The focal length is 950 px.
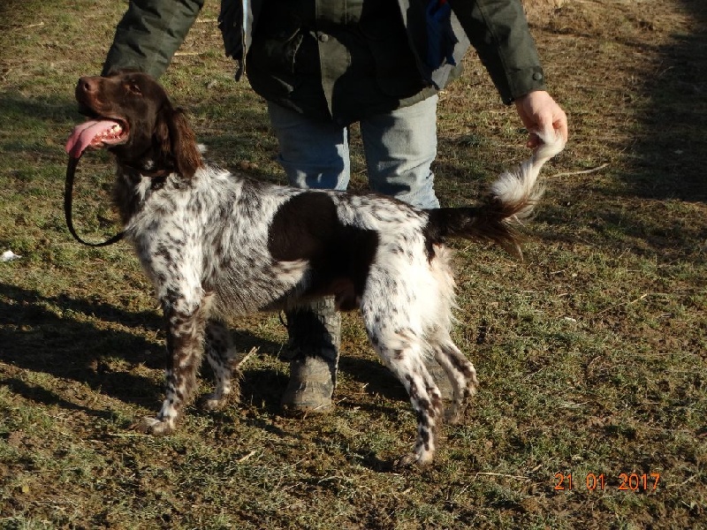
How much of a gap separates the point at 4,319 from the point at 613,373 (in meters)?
3.09

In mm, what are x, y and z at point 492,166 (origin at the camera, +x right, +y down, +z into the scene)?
(1081, -765, 7375)

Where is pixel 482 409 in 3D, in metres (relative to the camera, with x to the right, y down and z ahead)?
(0.58, 0.66, 4.32)

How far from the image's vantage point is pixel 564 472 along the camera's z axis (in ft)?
12.6

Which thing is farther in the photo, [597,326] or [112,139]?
[597,326]

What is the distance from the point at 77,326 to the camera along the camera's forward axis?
4.90 m

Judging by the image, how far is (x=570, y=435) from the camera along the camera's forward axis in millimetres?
4109

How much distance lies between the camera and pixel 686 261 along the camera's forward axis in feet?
19.4

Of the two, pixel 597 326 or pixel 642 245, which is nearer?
pixel 597 326

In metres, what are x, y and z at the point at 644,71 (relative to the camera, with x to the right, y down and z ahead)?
(3.04, -2.02, 9.91)

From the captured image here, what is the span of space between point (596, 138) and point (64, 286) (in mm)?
4797

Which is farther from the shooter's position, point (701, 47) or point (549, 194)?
point (701, 47)

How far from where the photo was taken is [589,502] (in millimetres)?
3648

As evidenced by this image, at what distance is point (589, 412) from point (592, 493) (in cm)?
66

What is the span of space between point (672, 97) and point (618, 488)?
6.35 meters

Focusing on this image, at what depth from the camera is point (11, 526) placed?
3225 mm

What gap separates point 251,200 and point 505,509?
1.62m

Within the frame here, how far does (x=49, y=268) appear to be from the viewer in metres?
5.47

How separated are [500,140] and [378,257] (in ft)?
14.5

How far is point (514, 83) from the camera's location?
3.54 meters

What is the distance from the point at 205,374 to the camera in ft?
15.2

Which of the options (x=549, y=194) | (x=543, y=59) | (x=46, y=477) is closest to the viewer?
(x=46, y=477)

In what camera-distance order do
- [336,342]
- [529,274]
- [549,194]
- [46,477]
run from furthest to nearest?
[549,194], [529,274], [336,342], [46,477]
